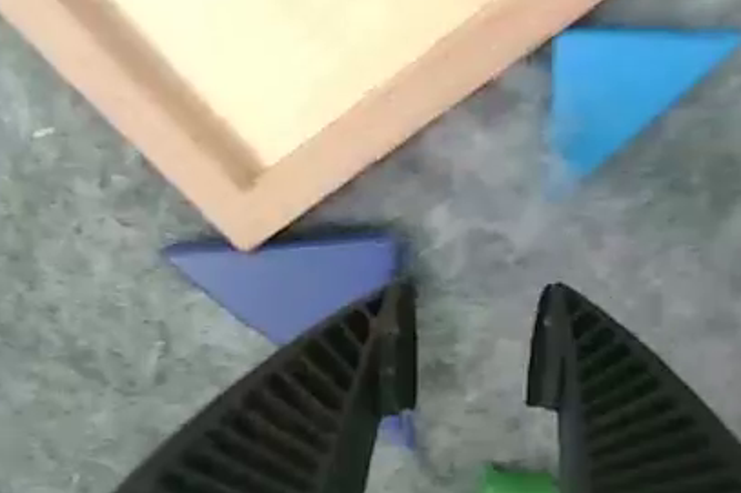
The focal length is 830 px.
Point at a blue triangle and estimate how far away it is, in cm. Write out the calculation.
Position in the image: (618, 86)
Edge pixels: (591, 27), (661, 114)
Size in the image = sqrt((661 - 591)^2 + (114 - 27)^2) = 112 px
Physical size ≈ 2.1 cm
Distance = focal length * physical size / size in the image = 830 * 2.1 / 112 = 15.6 cm
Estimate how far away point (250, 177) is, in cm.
16.5
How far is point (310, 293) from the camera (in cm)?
17.4
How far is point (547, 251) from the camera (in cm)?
18.0
